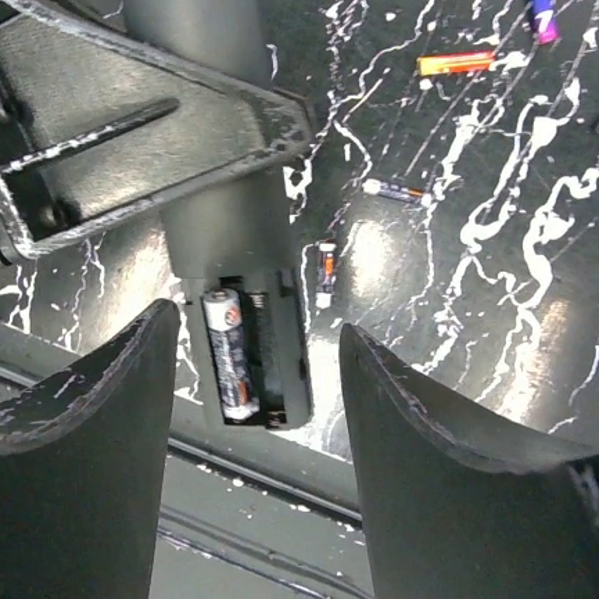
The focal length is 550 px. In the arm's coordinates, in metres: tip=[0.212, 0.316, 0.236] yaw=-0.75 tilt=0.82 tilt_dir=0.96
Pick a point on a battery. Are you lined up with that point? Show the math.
Battery: pixel (239, 404)
Where the gripper would land, going straight down: (265, 331)
Gap right in the image ≈ -0.009 m
Gap up in the image ≈ -0.024 m
Image right, in the arm's axes = (cos(yaw), sin(yaw)) = (cos(-0.75), sin(-0.75)) = (0.732, -0.682)
Image up, in the arm's axes = (-sin(yaw), cos(yaw)) = (0.682, 0.732)
Move = gap right × image right + gap up × image up = -0.009 × (0.732, -0.682) + (-0.024) × (0.682, 0.732) = (-0.023, -0.011) m
Target = tip + move = (0.212, 0.316) + (-0.023, -0.011) = (0.189, 0.305) m
Distance to move = √((-0.023)² + (-0.011)²) = 0.025 m
Lined up (within 0.02 m)? 0.025 ≥ 0.02, so no
